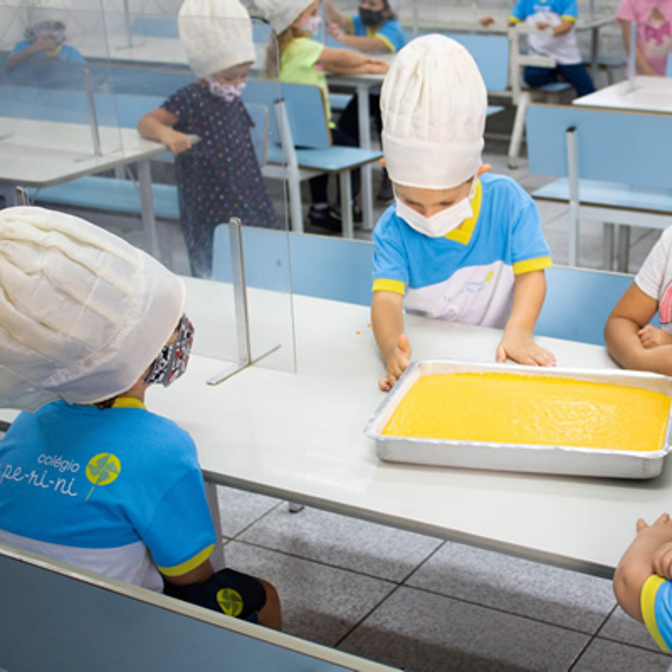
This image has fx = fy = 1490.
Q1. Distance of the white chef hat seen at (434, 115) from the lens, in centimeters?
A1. Roughly 236.2cm

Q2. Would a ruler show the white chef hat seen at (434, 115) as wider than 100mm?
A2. Yep

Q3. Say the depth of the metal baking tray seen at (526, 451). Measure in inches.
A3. Roughly 78.3in

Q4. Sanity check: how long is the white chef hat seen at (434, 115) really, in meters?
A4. Roughly 0.241m

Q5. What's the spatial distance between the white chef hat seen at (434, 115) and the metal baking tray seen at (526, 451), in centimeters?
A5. Roughly 64.2cm

